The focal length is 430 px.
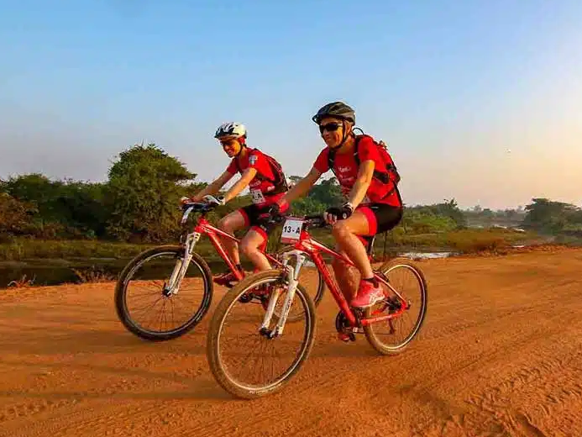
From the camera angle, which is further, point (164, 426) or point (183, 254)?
point (183, 254)

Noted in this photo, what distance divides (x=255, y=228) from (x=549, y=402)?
129 inches

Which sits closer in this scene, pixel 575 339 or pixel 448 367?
pixel 448 367

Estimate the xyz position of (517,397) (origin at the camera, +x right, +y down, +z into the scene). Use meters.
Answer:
(1.67, 1.32, 3.04)

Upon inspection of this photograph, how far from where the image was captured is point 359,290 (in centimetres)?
382

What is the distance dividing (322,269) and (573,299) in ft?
17.2

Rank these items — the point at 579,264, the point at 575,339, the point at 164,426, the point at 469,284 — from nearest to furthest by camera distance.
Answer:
the point at 164,426 → the point at 575,339 → the point at 469,284 → the point at 579,264

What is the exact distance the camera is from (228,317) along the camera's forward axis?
3056 millimetres

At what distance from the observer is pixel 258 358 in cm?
355

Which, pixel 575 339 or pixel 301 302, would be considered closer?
pixel 301 302

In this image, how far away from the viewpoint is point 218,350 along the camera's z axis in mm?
2959

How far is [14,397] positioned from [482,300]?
5.88 meters

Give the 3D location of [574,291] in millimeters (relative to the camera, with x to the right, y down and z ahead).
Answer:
(5095, 1311, 7264)

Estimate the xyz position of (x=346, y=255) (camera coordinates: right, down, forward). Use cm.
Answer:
(50, 34, 384)

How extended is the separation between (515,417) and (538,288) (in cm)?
574

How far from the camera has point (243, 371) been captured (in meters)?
3.43

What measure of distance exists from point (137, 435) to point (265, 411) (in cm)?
78

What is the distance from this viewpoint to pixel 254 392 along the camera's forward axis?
312 centimetres

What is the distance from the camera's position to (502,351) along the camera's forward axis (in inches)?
159

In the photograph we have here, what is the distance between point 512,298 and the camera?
6632mm

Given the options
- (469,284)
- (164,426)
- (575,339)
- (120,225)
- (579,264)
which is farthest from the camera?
(120,225)

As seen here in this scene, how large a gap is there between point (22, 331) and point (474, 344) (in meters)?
4.87

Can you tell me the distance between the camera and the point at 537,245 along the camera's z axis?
862 inches
